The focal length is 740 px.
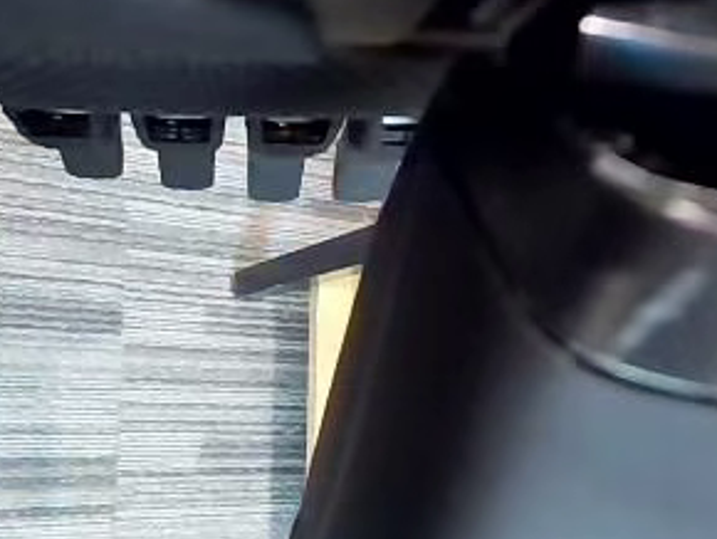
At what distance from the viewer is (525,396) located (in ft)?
0.15

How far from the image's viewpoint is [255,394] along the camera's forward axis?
24.87 inches

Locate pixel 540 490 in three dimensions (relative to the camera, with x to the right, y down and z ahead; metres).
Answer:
(0.011, 0.013, 0.046)

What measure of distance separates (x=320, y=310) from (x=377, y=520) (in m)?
0.51

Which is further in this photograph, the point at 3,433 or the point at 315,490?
the point at 3,433

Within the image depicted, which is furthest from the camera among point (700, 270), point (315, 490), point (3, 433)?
point (3, 433)

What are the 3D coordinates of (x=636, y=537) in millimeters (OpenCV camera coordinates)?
(16, 16, 46)

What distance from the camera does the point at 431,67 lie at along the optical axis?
5.5 centimetres

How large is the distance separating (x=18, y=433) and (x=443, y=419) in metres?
0.56

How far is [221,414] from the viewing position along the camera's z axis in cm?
61.3

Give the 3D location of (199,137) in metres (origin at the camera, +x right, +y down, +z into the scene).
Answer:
(-0.021, -0.017, 0.094)

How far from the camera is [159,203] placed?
1.965 ft

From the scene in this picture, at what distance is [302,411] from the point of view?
0.65 meters

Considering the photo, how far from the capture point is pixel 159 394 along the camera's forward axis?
1.923ft

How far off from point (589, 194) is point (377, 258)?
0.77 inches

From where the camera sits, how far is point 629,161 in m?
0.05

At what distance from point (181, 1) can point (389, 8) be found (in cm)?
1.3

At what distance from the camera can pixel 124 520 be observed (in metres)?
0.56

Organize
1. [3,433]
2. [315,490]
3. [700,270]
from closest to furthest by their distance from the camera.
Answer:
[700,270], [315,490], [3,433]

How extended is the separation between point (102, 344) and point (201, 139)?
50.9cm

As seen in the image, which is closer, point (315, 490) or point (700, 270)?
point (700, 270)

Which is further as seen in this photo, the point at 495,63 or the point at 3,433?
the point at 3,433
